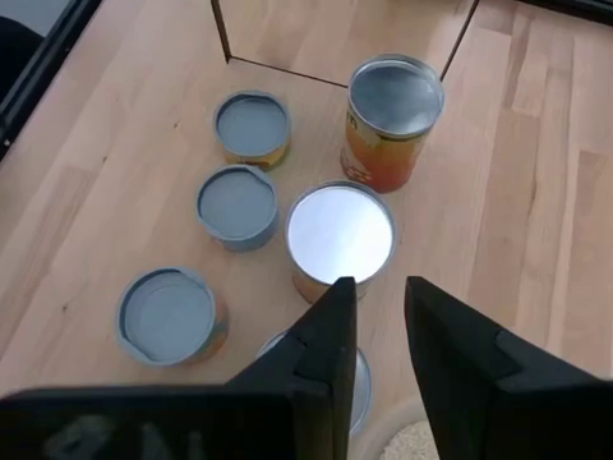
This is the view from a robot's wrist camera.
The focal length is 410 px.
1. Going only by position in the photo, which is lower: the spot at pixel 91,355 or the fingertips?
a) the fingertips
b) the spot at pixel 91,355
b)
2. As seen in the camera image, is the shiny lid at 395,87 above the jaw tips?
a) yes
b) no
a)
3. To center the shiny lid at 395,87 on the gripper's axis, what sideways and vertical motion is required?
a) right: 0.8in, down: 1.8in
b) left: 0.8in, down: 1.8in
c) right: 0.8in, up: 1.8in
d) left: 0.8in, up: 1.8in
c)
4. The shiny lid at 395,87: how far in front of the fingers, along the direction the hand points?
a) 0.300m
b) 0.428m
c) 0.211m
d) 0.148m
c)
